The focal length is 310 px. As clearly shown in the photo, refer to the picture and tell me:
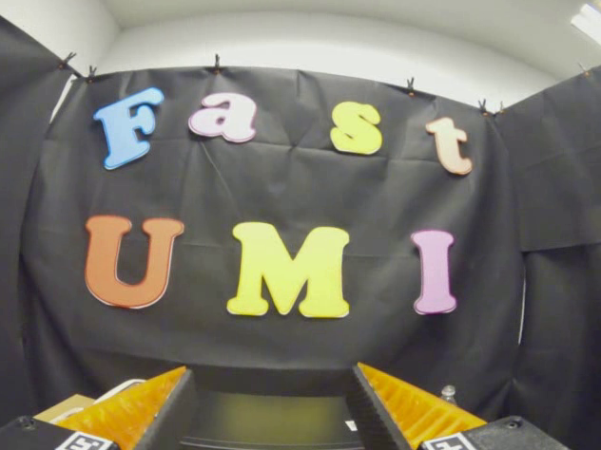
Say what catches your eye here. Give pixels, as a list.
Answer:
- white cable (114, 391)

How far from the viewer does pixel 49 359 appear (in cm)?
57.7

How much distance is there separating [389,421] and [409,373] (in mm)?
862

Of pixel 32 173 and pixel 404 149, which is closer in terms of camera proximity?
pixel 32 173

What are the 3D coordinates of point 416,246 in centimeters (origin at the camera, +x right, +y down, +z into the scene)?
(36.1, 6.9, 89.7)

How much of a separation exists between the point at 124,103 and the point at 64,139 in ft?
0.886

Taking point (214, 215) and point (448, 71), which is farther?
point (448, 71)

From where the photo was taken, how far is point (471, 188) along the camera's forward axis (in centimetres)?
100.4

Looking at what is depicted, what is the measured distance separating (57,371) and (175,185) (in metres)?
0.757

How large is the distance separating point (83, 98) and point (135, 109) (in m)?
0.263

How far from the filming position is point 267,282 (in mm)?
796

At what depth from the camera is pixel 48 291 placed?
62.9 cm

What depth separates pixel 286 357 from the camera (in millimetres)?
724

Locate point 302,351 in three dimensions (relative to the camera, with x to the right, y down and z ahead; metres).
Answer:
(0.011, 0.379, 0.737)

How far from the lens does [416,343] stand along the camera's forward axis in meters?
0.797

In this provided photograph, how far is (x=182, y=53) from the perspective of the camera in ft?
3.576

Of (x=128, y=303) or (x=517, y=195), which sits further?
(x=517, y=195)

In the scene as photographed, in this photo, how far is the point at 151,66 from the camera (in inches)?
40.78
